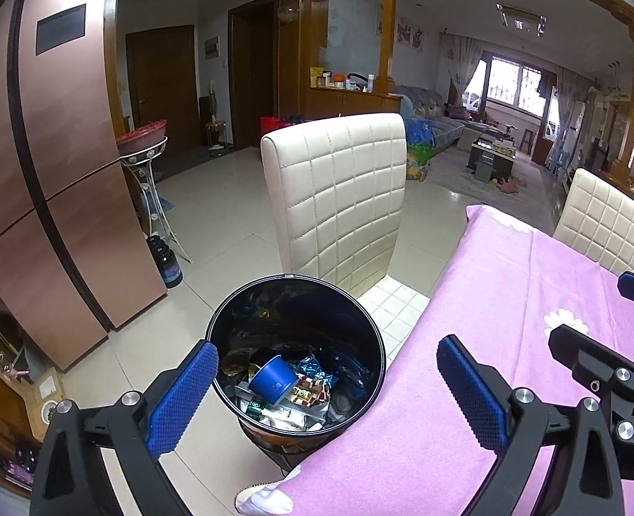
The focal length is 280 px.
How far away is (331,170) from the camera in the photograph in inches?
19.52

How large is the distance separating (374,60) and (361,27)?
38.2cm

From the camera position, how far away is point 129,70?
7.618 ft

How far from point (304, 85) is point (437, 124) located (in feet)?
7.745

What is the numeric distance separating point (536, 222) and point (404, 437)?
9.571 ft

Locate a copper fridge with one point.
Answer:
(58, 180)

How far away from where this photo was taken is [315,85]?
228.5 centimetres

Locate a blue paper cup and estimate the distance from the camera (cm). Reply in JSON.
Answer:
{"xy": [272, 381], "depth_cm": 39.6}

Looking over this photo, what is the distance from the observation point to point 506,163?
100.99 inches

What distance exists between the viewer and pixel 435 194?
2403 millimetres

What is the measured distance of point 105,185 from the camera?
34.57 inches

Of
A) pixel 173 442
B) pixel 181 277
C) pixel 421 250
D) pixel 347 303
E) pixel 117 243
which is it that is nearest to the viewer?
pixel 173 442

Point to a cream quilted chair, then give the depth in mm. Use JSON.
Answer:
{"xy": [340, 198], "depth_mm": 543}

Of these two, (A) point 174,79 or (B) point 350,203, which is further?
(A) point 174,79

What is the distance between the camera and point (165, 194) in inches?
96.95

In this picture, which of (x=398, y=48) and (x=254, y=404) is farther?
(x=398, y=48)

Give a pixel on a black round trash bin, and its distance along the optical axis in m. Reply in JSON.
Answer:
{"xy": [374, 338], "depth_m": 0.349}

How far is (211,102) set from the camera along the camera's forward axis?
10.700 ft

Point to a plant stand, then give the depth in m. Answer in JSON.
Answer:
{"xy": [147, 158], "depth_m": 1.194}

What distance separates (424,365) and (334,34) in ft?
9.434

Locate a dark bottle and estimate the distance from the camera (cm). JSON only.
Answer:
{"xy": [168, 262], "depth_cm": 139.2}

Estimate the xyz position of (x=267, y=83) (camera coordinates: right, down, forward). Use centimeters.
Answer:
(-68.2, -232.2, 310.2)

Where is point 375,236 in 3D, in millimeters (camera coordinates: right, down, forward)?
(150, -55, 698)
